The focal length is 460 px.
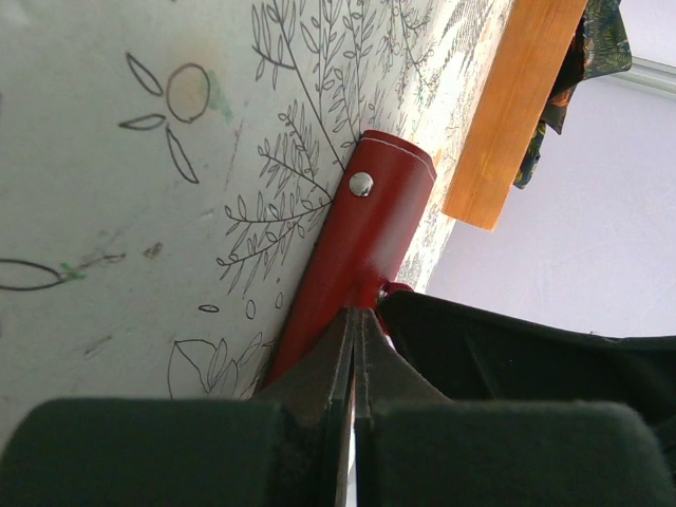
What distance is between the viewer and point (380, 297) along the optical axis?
162 millimetres

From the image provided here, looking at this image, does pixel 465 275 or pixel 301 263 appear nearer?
pixel 301 263

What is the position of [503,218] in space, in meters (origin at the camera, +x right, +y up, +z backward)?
(0.243, 0.052, -0.656)

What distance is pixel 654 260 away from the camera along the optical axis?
1.972ft

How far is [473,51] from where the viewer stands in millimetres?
250

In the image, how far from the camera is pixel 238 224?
8.7 cm

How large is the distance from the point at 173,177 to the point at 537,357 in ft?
0.366

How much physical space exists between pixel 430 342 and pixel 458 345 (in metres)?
0.010

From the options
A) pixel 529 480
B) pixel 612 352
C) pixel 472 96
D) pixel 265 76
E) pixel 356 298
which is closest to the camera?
pixel 529 480

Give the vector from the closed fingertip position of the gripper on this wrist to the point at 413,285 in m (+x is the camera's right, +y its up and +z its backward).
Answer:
(0.065, -0.010, -0.272)

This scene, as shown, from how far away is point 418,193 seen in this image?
13.9 cm

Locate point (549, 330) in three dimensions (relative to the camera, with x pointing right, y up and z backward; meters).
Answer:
(0.061, -0.022, -0.128)

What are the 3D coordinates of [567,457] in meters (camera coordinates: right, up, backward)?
(0.016, -0.014, -0.030)

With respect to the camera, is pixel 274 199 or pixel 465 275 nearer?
pixel 274 199

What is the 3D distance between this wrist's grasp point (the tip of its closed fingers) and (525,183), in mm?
482

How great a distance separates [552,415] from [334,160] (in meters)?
0.096

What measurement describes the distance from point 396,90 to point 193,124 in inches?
3.83

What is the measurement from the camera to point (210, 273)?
8.5cm

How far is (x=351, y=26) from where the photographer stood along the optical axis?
0.099 metres

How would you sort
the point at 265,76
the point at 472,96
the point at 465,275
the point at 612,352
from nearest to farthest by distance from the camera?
the point at 265,76 → the point at 612,352 → the point at 472,96 → the point at 465,275

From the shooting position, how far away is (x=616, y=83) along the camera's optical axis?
2.242 feet

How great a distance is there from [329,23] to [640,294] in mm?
659

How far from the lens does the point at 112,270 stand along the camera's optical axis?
62 millimetres

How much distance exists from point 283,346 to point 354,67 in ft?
0.260

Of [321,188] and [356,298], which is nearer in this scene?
[321,188]

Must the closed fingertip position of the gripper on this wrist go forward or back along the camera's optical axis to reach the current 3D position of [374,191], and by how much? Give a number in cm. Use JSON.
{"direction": "back", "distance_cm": 2.1}

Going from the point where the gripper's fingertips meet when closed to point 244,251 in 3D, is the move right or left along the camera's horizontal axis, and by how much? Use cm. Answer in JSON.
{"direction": "left", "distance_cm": 2.4}
